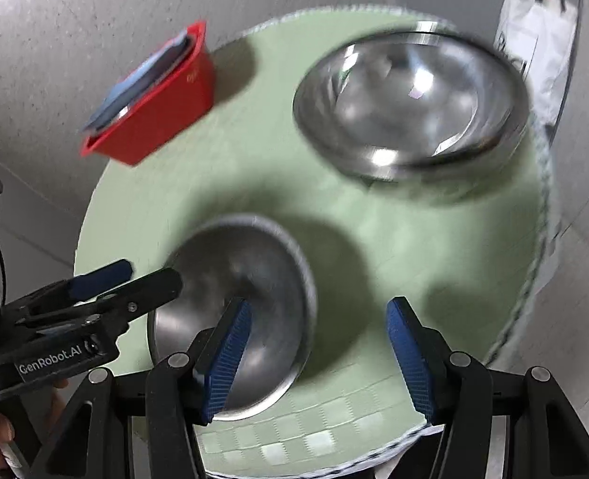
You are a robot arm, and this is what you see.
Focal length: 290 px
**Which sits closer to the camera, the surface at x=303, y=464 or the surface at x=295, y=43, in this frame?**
The surface at x=303, y=464

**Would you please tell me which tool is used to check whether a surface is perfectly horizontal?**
A spirit level.

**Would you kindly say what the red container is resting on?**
The red container is resting on the table with the light green covering.

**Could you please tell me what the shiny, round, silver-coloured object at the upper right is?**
It is a shiny metal bowl.

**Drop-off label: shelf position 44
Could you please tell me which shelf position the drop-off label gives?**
The label gives shelf position 44.

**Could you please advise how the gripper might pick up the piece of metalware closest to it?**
Close the fingers gently on opposite sides of its rim wall and keep it level while lifting.

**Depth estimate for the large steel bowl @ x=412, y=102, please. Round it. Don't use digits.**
Fifteen centimetres

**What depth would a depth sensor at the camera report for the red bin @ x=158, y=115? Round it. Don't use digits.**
Thirty centimetres

